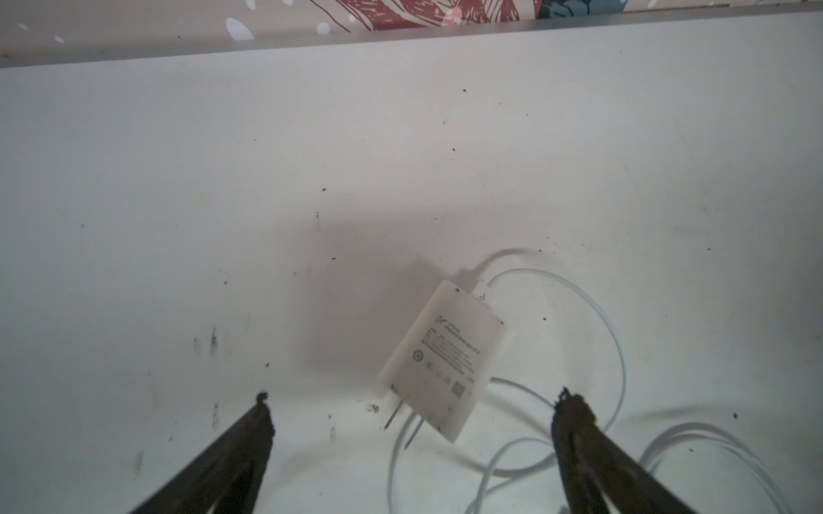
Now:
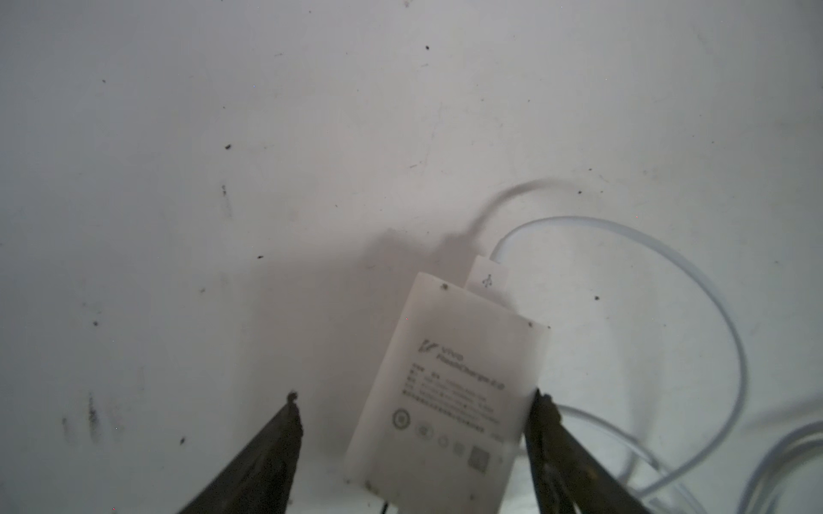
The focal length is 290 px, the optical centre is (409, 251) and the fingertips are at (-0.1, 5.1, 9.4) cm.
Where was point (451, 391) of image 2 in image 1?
[449, 347]
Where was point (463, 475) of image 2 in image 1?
[447, 395]
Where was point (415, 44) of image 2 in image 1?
[446, 146]
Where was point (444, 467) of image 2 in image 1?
[437, 388]
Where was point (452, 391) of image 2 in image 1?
[450, 348]
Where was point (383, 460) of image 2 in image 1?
[403, 375]
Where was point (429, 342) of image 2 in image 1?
[442, 318]
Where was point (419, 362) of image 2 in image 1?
[434, 327]
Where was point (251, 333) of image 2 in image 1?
[322, 304]
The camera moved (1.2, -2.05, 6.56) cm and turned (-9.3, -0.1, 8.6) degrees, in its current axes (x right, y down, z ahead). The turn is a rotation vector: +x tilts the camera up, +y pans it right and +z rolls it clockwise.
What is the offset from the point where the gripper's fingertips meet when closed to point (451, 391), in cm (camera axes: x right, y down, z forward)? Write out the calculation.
Match in image 1: (449, 347)
Lens distortion: small
Without the rotation = (449, 347) rotated by (9.3, 0.1, -8.6) degrees = (458, 290)
Disparity in y = 290 - 391 = -101 px
Pixels from centre = 290 - 251 = 39 px
Depth = (focal length * move down - pixels from centre * move ahead) / disparity = (290 * (-2.05) - 39 * 6.56) / (-101) = (-594.5 - 255.84) / (-101) = -850.34 / (-101) = 8.4 cm
Right of the camera ~ 1.2 cm
Down from the camera ~ 3.8 cm
From the fingertips = (right, down, depth) - fingertips = (1.2, 3.8, 8.4) - (-0.1, 5.1, 9.4) = (1.3, -1.3, -1.0) cm
Is that point where the fingertips would close? maybe
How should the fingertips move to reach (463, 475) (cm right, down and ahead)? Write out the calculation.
Match in image 1: (447, 395)
Lens distortion: small
Without the rotation = (447, 395) rotated by (9.3, 0.1, -8.6) degrees = (462, 334)
Disparity in y = 334 - 475 = -141 px
Pixels from centre = 334 - 251 = 83 px
Depth = (focal length * move down - pixels from centre * move ahead) / disparity = (290 * (-2.05) - 83 * 6.56) / (-141) = (-594.5 - 544.48) / (-141) = -1138.98 / (-141) = 8.1 cm
Right of the camera ~ 1.5 cm
Down from the camera ~ 5.9 cm
From the fingertips = (right, down, depth) - fingertips = (1.5, 5.9, 8.1) - (-0.1, 5.1, 9.4) = (1.6, 0.8, -1.3) cm
Is that point where the fingertips would close? yes
